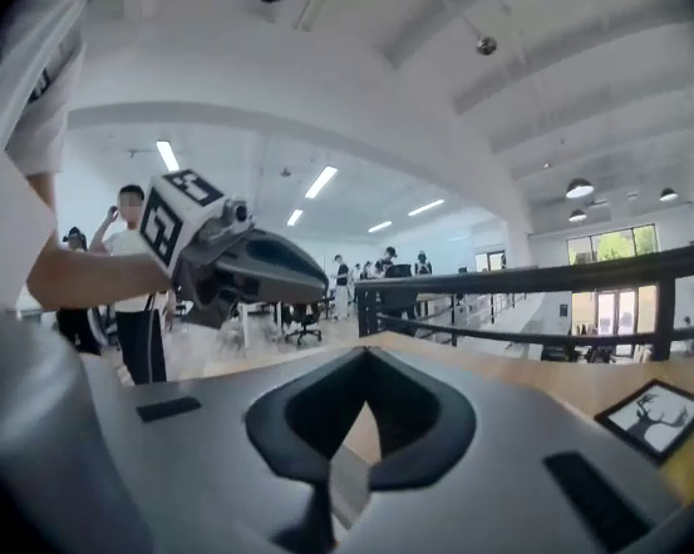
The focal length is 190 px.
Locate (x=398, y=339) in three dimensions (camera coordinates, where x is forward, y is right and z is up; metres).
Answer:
(0.800, 0.222, -0.277)

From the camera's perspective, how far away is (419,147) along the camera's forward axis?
1717mm

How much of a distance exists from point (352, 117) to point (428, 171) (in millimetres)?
1044

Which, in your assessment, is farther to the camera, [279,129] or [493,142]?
[493,142]

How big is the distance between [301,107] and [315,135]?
0.26 meters

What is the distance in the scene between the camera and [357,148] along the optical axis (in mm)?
1473

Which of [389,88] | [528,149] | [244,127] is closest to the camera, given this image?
[244,127]

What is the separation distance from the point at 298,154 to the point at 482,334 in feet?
13.29

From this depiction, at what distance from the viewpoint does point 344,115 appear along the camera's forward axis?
128.4cm

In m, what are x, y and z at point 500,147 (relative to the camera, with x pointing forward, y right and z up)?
(2.586, 3.117, 2.617)

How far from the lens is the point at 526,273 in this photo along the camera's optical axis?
0.50 meters

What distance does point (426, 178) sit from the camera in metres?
1.99

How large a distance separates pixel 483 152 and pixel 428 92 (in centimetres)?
168.0

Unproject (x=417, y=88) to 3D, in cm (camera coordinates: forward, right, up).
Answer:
(169.4, 89.6, 252.6)

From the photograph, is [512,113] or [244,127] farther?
[512,113]

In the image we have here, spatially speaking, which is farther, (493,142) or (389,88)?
(493,142)

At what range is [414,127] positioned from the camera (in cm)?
167.4

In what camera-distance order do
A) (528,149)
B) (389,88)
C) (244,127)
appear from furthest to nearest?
(528,149) → (389,88) → (244,127)

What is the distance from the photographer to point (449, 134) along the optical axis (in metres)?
2.02

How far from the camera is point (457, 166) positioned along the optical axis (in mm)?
2092

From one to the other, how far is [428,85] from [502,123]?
172.9cm

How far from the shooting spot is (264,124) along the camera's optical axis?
111.9 centimetres

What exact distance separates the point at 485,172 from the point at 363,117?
105.08 inches
